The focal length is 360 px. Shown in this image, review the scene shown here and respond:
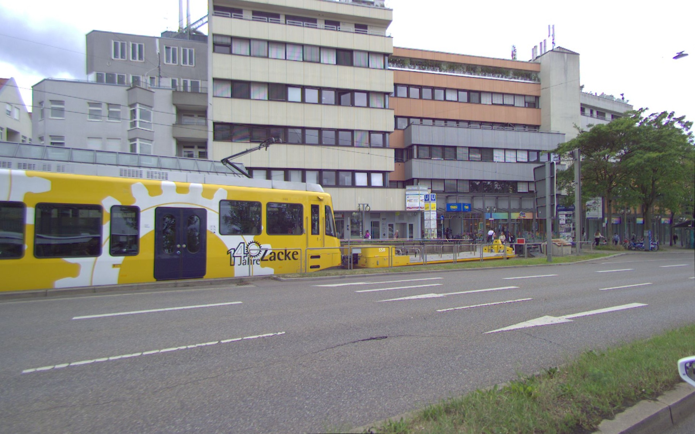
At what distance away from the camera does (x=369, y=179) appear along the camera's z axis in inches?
1397

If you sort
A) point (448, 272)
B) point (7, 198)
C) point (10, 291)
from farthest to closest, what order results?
point (448, 272) → point (7, 198) → point (10, 291)

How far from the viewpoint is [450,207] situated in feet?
127

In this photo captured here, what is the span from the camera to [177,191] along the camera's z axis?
38.0 ft

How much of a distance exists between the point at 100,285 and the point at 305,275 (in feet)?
19.2

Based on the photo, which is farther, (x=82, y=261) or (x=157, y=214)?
(x=157, y=214)

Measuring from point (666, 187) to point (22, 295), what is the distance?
4761 cm

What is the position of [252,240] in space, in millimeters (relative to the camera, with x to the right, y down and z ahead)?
(-3513, 734, 12855)

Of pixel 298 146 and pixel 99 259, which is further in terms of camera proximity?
pixel 298 146

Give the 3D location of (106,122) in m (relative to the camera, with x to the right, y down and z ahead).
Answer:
(-20.85, -8.05, 30.57)

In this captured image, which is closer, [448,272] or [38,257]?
[38,257]

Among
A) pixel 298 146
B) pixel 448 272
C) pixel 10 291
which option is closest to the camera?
pixel 10 291

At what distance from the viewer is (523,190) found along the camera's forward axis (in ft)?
147

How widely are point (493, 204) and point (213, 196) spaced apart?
38207mm

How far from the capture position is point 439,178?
4217 centimetres

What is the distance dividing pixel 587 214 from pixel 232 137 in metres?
41.2

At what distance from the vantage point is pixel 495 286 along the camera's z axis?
31.5 ft

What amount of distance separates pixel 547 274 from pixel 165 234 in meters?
14.1

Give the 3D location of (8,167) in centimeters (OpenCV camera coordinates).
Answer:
(-906, -133, 944)

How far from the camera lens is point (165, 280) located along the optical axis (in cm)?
1069

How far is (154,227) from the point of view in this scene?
11.2m

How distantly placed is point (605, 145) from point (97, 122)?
45.1 m

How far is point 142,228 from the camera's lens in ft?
36.1
